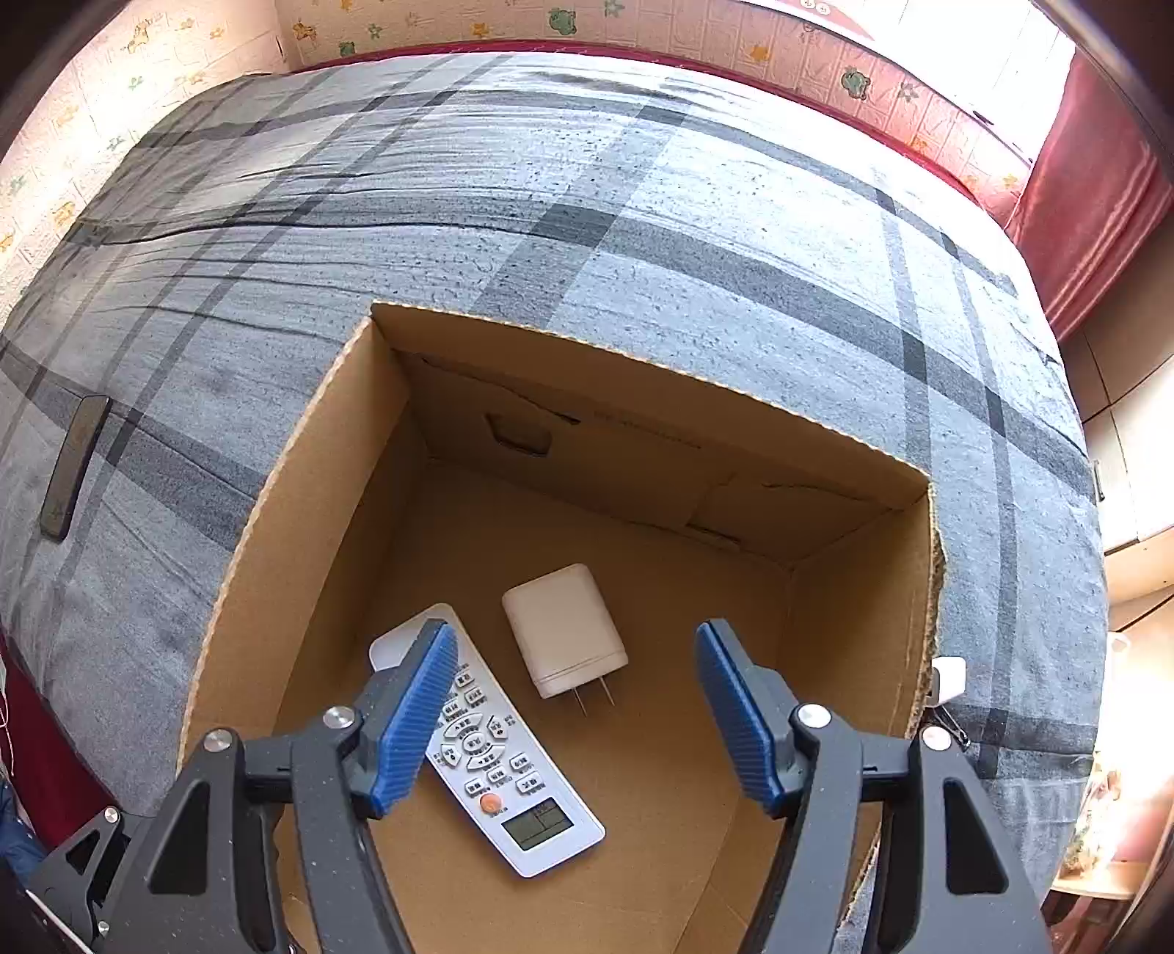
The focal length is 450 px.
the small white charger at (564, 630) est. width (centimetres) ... 4.1
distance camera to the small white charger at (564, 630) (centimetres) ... 18.7
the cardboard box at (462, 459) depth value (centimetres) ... 22.9
